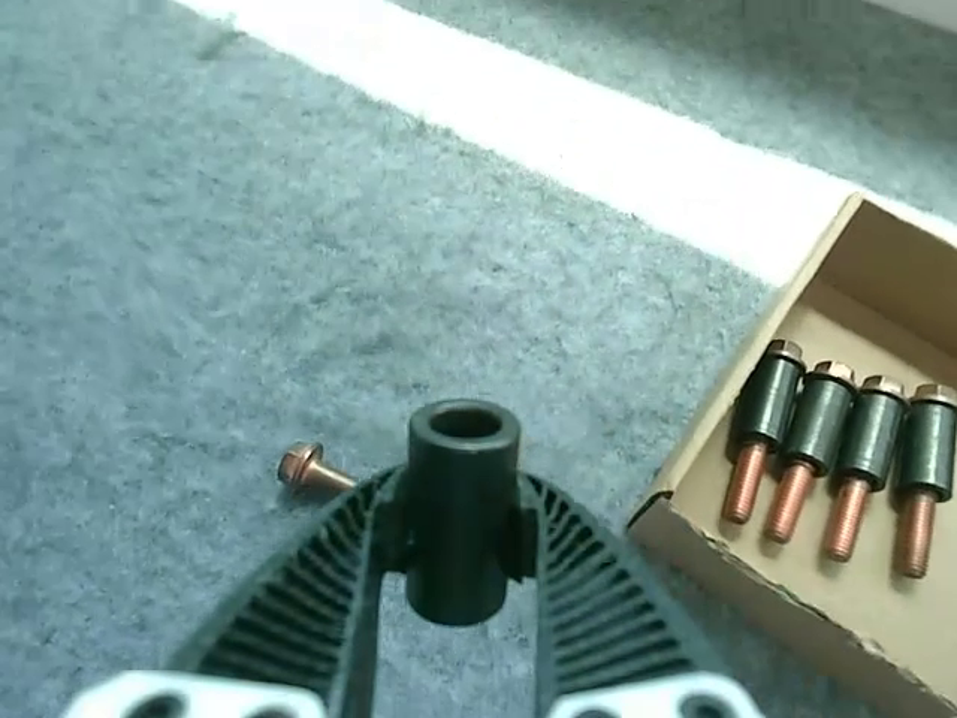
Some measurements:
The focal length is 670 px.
> Estimate the distance from the camera to the black sleeve. I need it in metres. Number only.
0.102
> How wide does the black sleeve measure (metres)? Number only.
0.019
> Whats the length of the black sleeve
I need it in metres. Number only.
0.037
